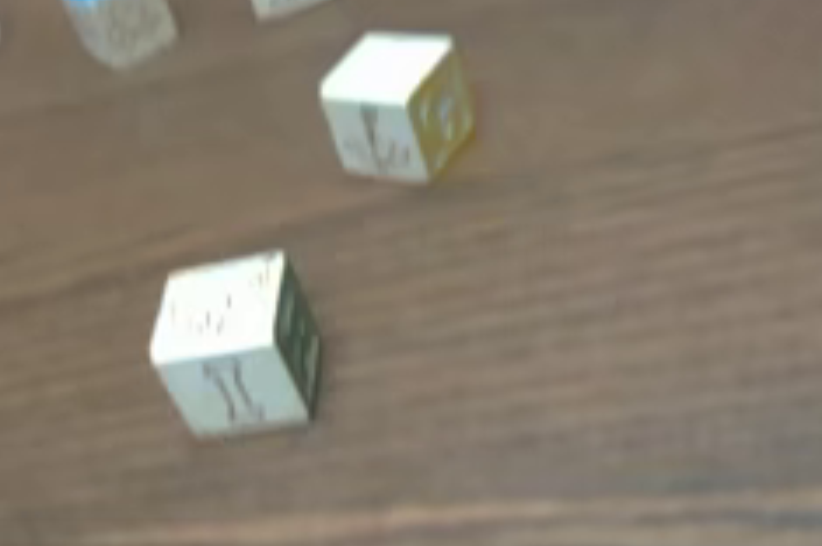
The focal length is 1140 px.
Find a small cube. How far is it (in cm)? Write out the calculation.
Location: (232, 337)
Opposite edges: (218, 262), (251, 427)
Size in the image = sqrt((251 - 218)^2 + (427 - 262)^2) = 168 px
True size ≈ 4.0 cm
Distance = focal length * true size / size in the image = 1140 * 4.0 / 168 = 27.1 cm
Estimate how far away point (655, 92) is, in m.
0.330
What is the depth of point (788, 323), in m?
0.255
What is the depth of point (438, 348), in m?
0.281
